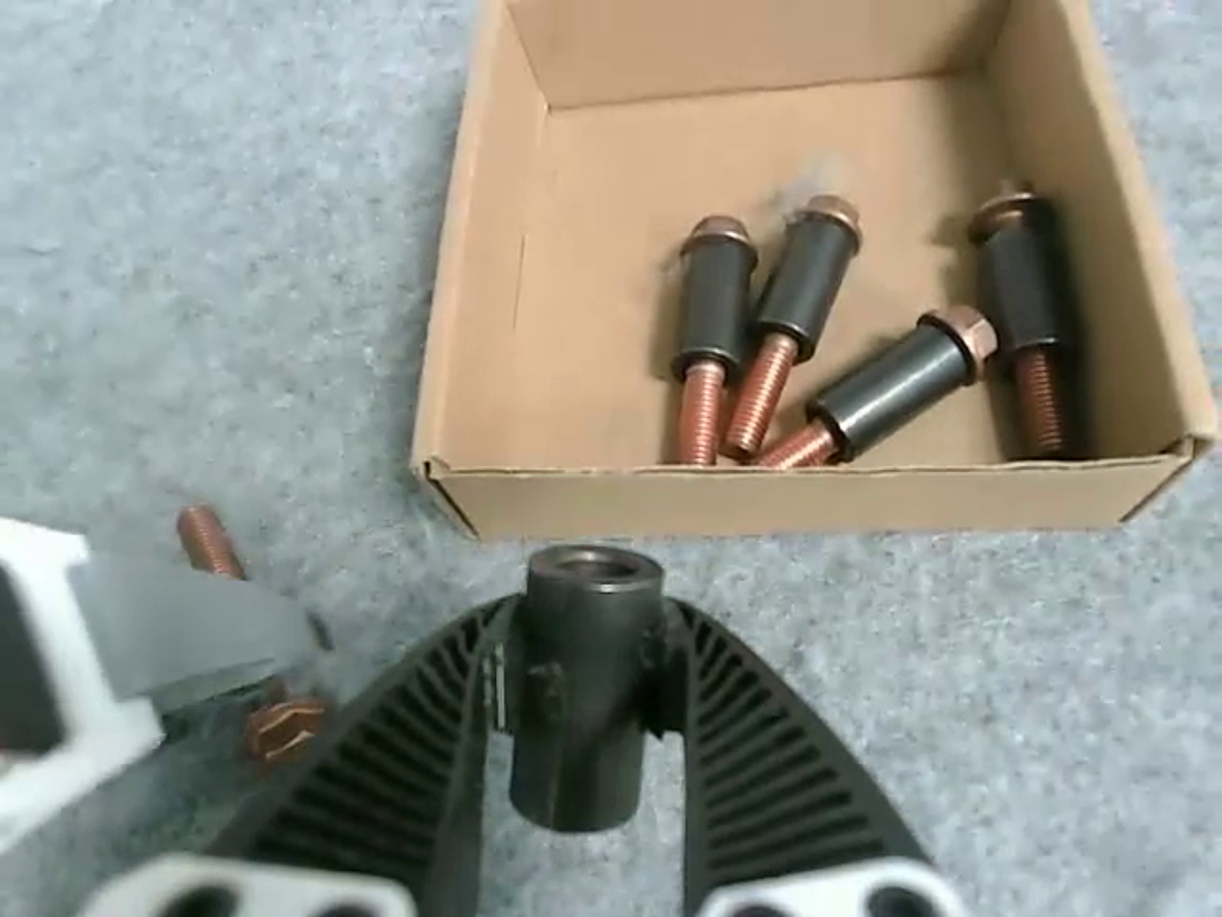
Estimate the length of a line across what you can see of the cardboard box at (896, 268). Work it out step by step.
True span ≈ 14.9 cm
Edge pixels: (440, 268), (1171, 268)
Span in the image = 1171 − 440 = 731 px
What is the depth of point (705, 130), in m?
0.270
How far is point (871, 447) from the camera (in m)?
0.197
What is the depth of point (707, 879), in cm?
8.0
